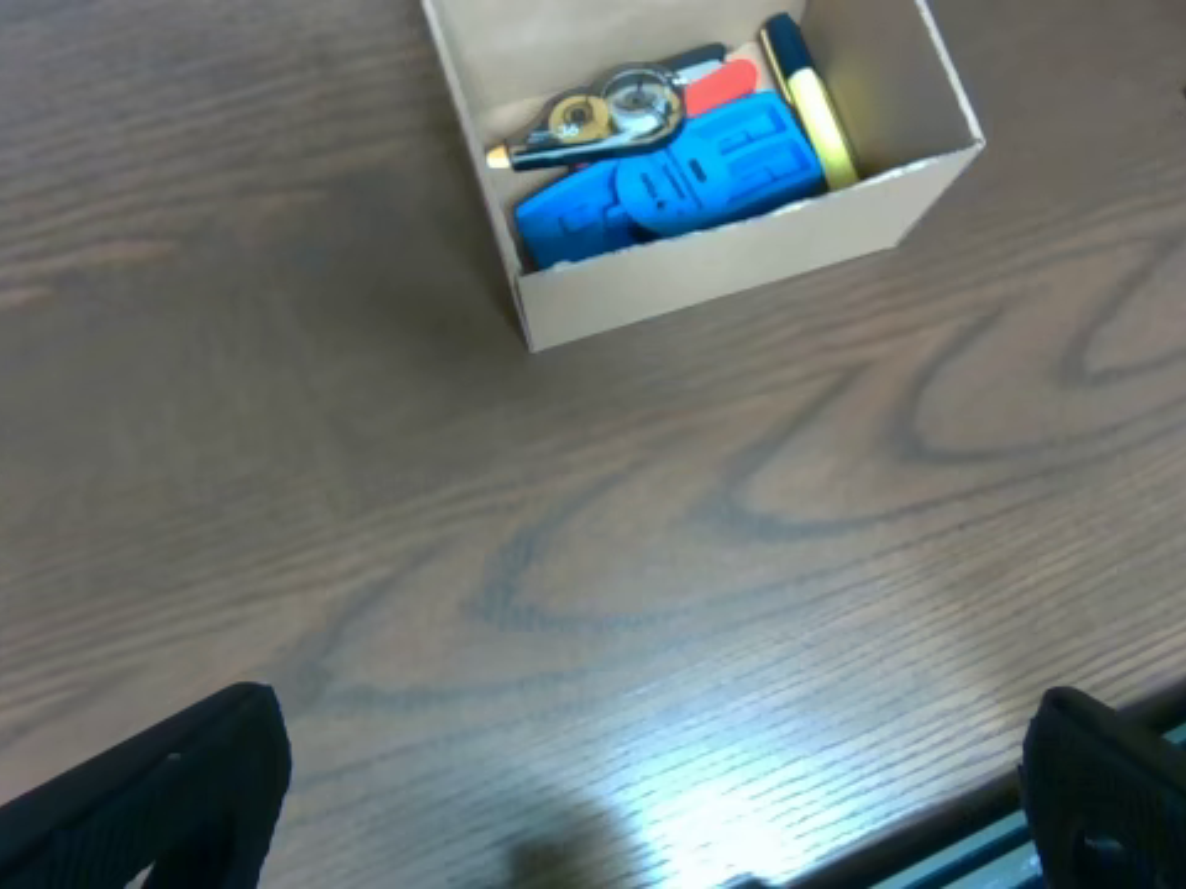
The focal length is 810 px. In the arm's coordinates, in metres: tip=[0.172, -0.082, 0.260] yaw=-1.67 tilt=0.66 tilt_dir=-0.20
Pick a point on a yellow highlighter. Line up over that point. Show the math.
Yellow highlighter: pixel (786, 53)
Where the gripper would land: (598, 639)
Error right in the image: about 0.086 m
Error up in the image: about 0.285 m
Image right, in the arm's axes = (cos(yaw), sin(yaw)) = (cos(-1.67), sin(-1.67)) = (-0.099, -0.995)
Image up, in the arm's axes = (-sin(yaw), cos(yaw)) = (0.995, -0.099)
Move = error right * image right + error up * image up = 0.086 * (-0.099, -0.995) + 0.285 * (0.995, -0.099) = (0.275, -0.114) m
Goal = tip + move = (0.172, -0.082) + (0.275, -0.114) = (0.447, -0.196) m
Distance to move = sqrt(0.275^2 + (-0.114)^2) = 0.298 m
Lined up before the move (within 0.02 m)? 0.298 >= 0.02, so no
